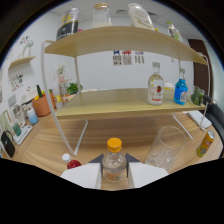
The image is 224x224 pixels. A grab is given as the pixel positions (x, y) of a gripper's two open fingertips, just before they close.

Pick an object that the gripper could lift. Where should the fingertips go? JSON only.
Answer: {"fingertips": [[65, 168], [78, 159]]}

